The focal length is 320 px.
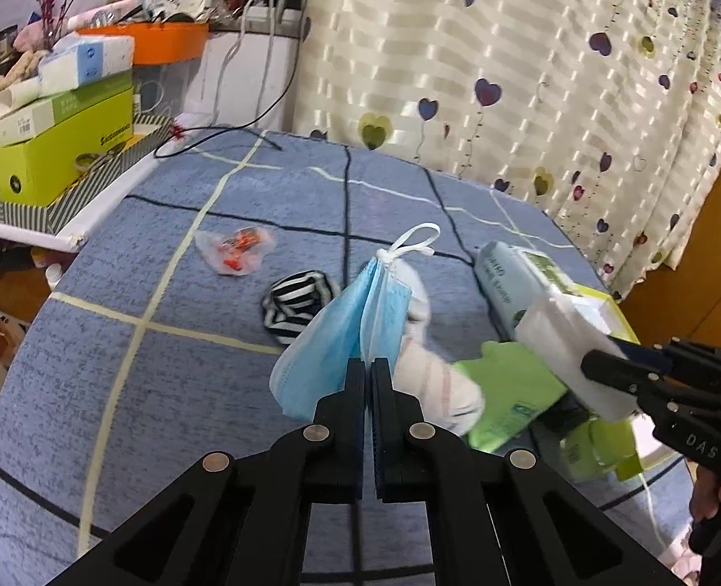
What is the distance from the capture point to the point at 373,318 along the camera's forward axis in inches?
5.58

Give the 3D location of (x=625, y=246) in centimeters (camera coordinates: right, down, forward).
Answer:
(90.4, -15.2, 81.8)

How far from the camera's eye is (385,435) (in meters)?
0.079

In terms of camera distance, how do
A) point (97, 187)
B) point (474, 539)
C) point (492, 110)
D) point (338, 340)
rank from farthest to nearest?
point (492, 110) > point (97, 187) > point (338, 340) > point (474, 539)

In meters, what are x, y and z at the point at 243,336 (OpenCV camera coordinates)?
(-0.088, 0.033, 0.230)

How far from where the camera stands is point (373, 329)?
0.139 m

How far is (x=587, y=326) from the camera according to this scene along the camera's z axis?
0.521ft

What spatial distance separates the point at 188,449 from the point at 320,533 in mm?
93

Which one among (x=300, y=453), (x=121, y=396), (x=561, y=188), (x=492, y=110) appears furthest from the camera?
(x=561, y=188)

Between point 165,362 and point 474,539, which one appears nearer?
point 474,539

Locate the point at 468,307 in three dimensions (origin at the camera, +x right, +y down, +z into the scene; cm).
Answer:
(11.4, 1.5, 32.8)

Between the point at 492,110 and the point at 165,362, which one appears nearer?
the point at 165,362

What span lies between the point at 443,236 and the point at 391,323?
1.002 ft

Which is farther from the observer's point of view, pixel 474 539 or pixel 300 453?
pixel 300 453

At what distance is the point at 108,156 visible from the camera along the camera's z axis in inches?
12.91

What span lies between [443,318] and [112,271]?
12.47 inches

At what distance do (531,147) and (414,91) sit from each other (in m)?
0.336

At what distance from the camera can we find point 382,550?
0.481 ft

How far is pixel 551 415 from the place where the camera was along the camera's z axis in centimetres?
24.4

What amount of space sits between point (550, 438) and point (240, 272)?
1.029 feet

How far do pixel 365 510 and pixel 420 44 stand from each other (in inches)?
26.65

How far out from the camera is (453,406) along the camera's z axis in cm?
19.3

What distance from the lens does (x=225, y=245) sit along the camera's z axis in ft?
0.855
